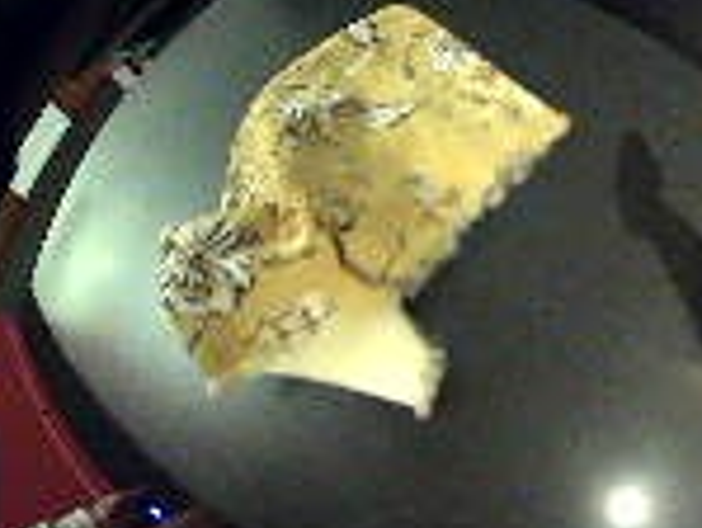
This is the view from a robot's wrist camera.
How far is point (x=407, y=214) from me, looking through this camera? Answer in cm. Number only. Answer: 28.5
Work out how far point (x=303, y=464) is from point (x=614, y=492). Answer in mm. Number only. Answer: 253
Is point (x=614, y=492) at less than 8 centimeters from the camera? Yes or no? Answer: No
